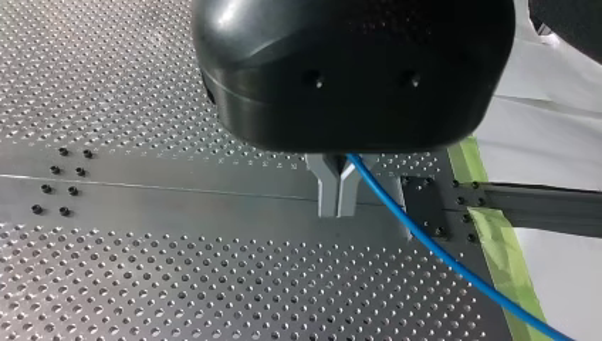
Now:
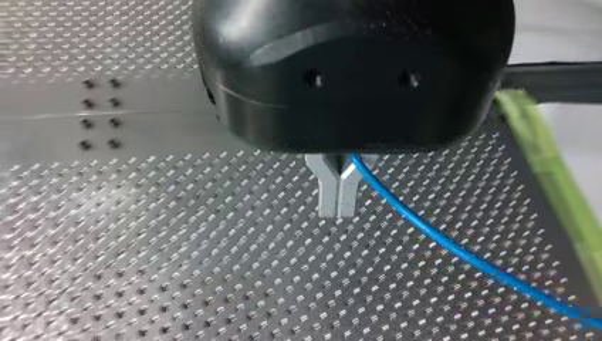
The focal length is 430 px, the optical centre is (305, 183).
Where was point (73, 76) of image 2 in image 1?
[53, 142]
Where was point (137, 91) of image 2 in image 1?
[107, 163]
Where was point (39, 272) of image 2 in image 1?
out of view
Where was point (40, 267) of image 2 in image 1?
out of view
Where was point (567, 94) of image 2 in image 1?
[549, 220]
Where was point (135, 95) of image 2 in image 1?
[104, 167]
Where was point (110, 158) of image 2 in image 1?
[59, 224]
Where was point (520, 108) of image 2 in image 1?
[493, 227]
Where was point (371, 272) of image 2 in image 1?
out of view
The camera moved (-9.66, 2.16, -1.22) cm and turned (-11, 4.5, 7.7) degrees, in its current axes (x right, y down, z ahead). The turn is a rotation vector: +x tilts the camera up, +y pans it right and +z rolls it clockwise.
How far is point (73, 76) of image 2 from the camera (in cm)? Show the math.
Match in image 1: (53, 142)
Lens distortion: small
Corrected for the turn = (53, 142) rotated by (11, -4.5, -7.7) degrees = (-13, 92)
Parallax in x = -13 − 73 = -86 px
Pixels from centre = -13 − 305 = -318 px
Depth = (focal length × move right − pixels from centre × move ahead) ÷ parallax = (430 × (-9.66) − (-318) × (-1.22)) ÷ (-86) = (-4153.8 − 387.96) ÷ (-86) = -4541.76 ÷ (-86) = 52.8 cm
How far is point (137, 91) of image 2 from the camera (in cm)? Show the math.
Match in image 1: (107, 163)
Lens distortion: small
Corrected for the turn = (107, 163) rotated by (11, -4.5, -7.7) degrees = (53, 107)
Parallax in x = 53 − 137 = -84 px
Pixels from centre = 53 − 305 = -252 px
Depth = (focal length × move right − pixels from centre × move ahead) ÷ parallax = (430 × (-9.66) − (-252) × (-1.22)) ÷ (-84) = (-4153.8 − 307.44) ÷ (-84) = -4461.24 ÷ (-84) = 53.1 cm
